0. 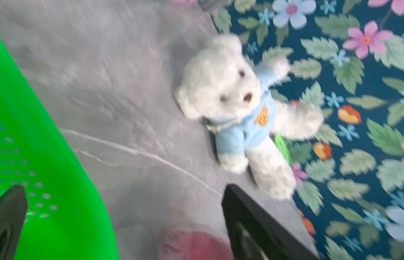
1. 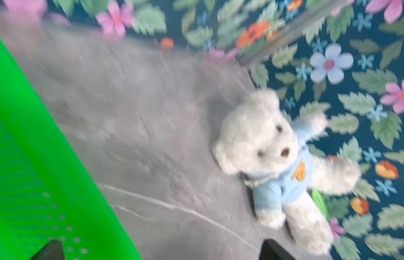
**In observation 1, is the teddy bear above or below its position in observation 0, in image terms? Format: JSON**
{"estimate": "below"}

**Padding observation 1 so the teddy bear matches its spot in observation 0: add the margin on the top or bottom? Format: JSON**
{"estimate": "bottom"}

